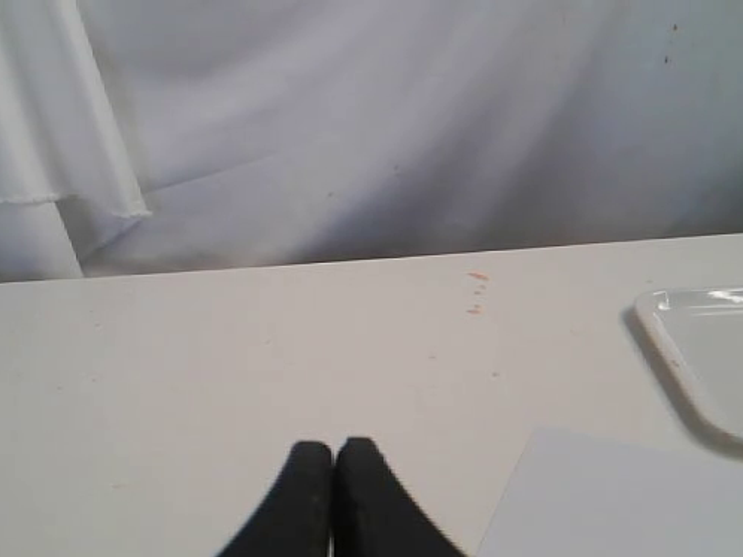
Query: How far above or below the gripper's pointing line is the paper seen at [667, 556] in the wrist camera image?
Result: 6.2 in down
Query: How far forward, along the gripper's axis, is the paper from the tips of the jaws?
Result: 7.6 in
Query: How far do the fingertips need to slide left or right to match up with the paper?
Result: 6.3 in to the right
